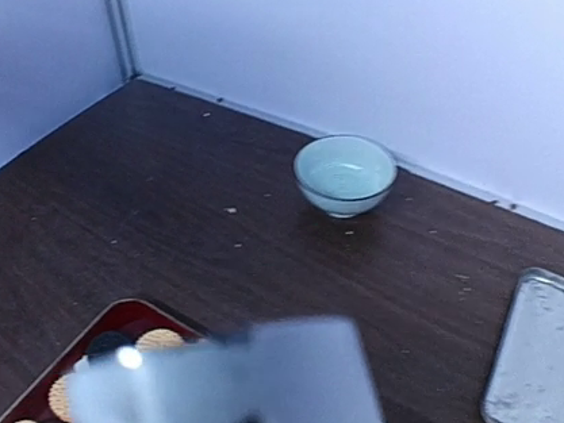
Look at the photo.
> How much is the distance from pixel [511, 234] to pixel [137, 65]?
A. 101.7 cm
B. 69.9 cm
B
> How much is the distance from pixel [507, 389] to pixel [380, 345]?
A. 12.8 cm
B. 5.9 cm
A
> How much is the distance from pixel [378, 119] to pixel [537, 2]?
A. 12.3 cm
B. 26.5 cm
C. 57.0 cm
B
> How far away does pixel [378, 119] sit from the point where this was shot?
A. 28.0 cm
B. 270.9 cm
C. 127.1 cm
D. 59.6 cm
D
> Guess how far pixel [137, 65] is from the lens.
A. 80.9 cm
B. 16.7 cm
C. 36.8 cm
A
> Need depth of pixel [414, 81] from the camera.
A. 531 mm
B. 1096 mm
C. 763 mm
A
